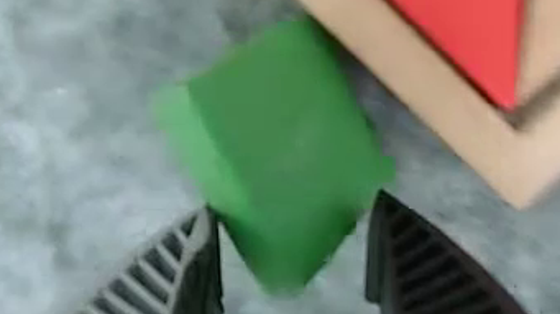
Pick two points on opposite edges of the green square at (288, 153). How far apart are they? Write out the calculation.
Actual size ≈ 3.6 cm
Endpoints: (227, 51), (342, 241)
Size in the image = √((342 − 227)² + (241 − 51)²) = 222 px
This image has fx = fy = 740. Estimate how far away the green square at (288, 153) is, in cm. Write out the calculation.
Distance = focal length × actual size / size in the image = 740 × 3.6 / 222 = 12.0 cm
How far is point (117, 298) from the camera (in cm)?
9.9
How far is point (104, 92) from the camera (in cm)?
12.8
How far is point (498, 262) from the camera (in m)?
0.13
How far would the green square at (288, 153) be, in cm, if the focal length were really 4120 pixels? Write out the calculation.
Distance = focal length × actual size / size in the image = 4120 × 3.6 / 222 = 66.8 cm
